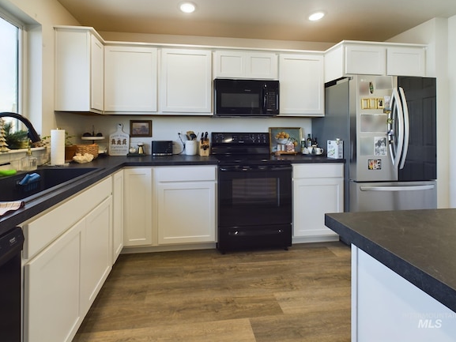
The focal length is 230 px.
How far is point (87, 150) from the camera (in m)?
2.27
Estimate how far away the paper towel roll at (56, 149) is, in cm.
186.8
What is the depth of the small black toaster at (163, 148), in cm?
262.3
